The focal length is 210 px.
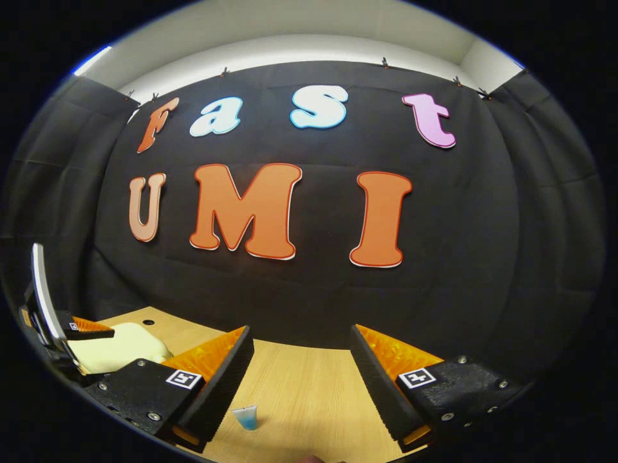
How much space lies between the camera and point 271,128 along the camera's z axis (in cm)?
57.7

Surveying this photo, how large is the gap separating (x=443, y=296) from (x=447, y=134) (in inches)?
23.87

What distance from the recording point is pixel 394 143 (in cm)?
52.7

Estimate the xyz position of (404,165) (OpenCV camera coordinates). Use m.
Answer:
(0.278, -0.218, 0.525)

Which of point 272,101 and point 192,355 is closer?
point 192,355

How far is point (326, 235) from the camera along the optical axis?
55.4 centimetres

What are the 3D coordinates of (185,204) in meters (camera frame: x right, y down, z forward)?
(-0.422, -0.107, 0.608)

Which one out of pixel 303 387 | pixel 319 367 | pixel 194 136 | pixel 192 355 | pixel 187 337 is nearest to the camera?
pixel 192 355

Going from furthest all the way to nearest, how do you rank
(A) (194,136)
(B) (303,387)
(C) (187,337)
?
1. (A) (194,136)
2. (C) (187,337)
3. (B) (303,387)

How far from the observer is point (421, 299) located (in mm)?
537

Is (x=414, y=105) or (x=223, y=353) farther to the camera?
(x=414, y=105)

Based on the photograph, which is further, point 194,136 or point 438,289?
point 194,136

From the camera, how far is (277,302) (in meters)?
0.593

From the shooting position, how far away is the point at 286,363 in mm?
519

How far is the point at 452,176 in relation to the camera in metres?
0.508

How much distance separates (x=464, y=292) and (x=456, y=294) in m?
0.036

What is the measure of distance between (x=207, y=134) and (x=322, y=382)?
1001 millimetres

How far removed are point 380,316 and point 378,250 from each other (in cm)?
24.2

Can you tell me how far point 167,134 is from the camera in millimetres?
642

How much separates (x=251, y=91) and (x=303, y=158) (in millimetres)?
431

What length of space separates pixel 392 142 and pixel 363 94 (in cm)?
23.4

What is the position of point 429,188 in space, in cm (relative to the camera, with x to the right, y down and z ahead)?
(35.4, -14.4, 51.8)

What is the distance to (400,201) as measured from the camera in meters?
0.528
